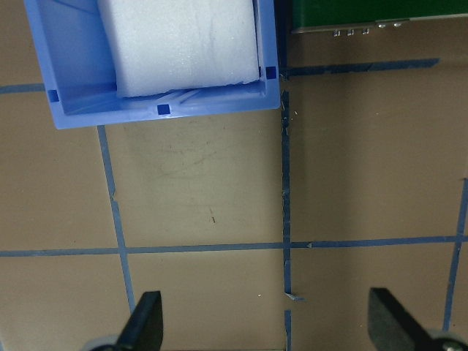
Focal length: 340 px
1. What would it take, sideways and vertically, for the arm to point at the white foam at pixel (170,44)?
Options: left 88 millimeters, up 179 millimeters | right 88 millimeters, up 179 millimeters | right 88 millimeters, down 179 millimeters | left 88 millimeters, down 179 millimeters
left 88 millimeters, up 179 millimeters
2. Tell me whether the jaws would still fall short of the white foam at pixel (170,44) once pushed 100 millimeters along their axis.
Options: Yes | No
Yes
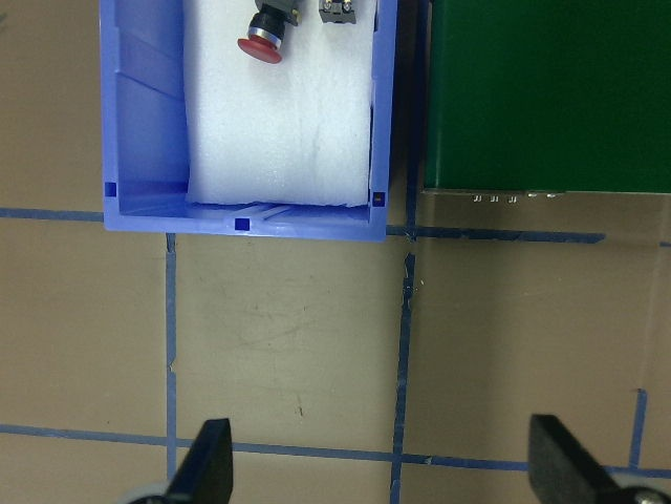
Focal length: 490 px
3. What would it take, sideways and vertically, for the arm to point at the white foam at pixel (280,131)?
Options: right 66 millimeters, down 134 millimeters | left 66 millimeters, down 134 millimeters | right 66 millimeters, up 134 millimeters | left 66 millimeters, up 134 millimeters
left 66 millimeters, up 134 millimeters
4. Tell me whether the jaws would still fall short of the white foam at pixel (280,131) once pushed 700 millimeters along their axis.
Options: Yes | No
No
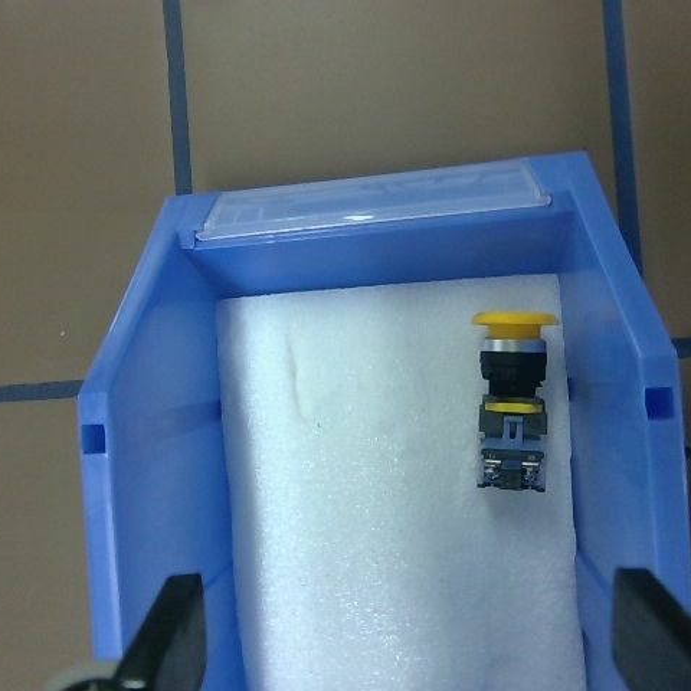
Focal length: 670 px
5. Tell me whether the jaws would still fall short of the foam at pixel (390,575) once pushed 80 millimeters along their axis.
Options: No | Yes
Yes
